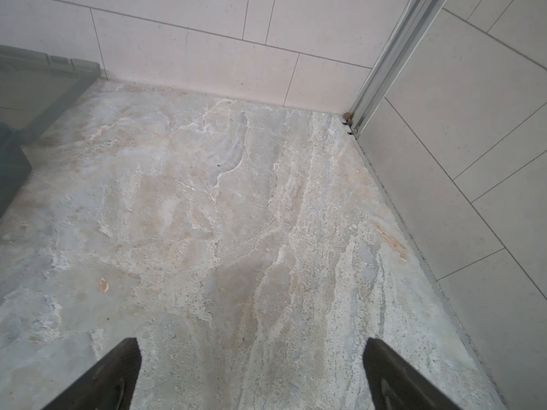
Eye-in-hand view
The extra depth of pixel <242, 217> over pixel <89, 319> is 101 mm.
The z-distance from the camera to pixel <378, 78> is 455 mm.
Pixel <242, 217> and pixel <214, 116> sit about 188 mm from each other.
